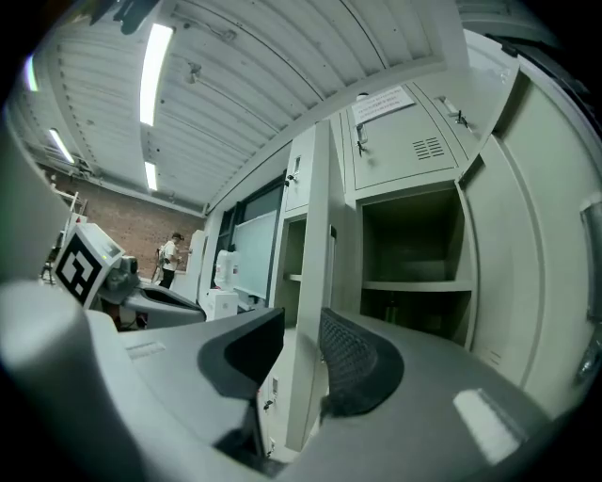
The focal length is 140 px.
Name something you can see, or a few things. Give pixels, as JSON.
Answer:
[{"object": "swung-out locker door", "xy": [315, 216]}]

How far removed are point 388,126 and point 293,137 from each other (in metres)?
1.527

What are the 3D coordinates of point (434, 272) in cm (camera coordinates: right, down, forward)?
(54.5, 14.0, 46.1)

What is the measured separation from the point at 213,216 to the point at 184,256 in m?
1.523

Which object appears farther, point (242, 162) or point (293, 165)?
point (242, 162)

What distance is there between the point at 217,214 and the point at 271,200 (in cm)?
229.4

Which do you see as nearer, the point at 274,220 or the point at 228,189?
the point at 274,220

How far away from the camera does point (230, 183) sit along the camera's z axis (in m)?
2.760

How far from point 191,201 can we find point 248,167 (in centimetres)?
300.1

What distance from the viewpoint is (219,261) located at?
4.964 feet

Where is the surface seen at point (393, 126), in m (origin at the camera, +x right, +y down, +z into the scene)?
(0.265, -0.330, 0.310)

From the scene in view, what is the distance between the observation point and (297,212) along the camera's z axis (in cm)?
50.0

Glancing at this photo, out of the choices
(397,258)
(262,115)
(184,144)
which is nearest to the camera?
(397,258)

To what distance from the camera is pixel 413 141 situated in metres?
0.268

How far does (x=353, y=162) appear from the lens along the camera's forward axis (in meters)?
0.386

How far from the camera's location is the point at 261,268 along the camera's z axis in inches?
79.34

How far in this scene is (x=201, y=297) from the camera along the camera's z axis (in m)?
3.038

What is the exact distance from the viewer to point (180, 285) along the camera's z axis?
2.908 meters
